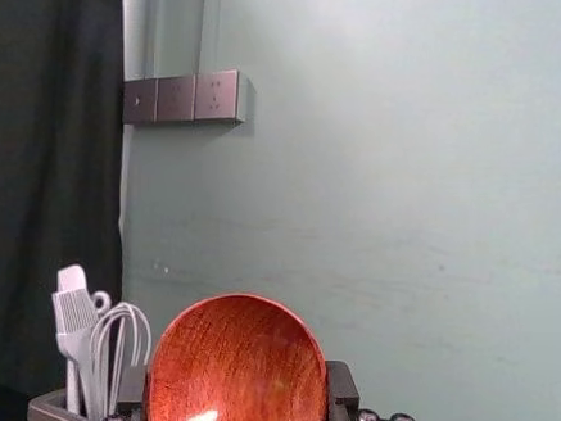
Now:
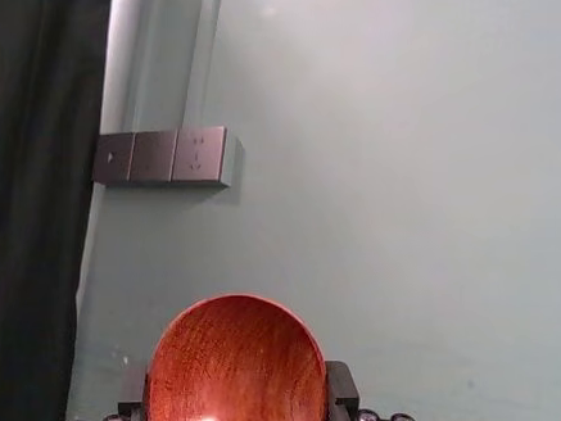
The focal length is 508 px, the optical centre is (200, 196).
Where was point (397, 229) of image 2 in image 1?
[385, 150]
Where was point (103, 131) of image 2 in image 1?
[127, 78]
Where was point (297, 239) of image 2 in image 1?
[303, 163]
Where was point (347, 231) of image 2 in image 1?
[344, 154]
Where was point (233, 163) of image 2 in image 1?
[246, 102]
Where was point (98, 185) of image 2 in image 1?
[127, 126]
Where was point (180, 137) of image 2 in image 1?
[198, 82]
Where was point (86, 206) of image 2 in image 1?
[120, 145]
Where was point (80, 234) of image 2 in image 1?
[117, 169]
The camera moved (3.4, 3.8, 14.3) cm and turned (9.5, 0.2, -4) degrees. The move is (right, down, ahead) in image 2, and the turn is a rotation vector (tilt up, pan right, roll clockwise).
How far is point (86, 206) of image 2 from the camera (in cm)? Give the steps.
In image 1: (120, 145)
Lens distortion: small
Corrected for the turn = (120, 145) rotated by (-9.5, -0.2, 4) degrees = (119, 224)
Shift in x = 119 − 86 = 33 px
Pixels from centre = 119 − 200 = -81 px
Depth = (focal length × move right − pixels from centre × move ahead) ÷ shift = (508 × 3.4 − (-81) × 14.3) ÷ 33 = (1727.2 − (-1158.3)) ÷ 33 = 2885.5 ÷ 33 = 87.4 cm
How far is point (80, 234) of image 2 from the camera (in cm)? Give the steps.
In image 1: (117, 169)
Lens distortion: small
Corrected for the turn = (117, 169) rotated by (-9.5, -0.2, 4) degrees = (114, 248)
Shift in x = 114 − 80 = 34 px
Pixels from centre = 114 − 200 = -86 px
Depth = (focal length × move right − pixels from centre × move ahead) ÷ shift = (508 × 3.4 − (-86) × 14.3) ÷ 34 = (1727.2 − (-1229.8)) ÷ 34 = 2957 ÷ 34 = 87.0 cm
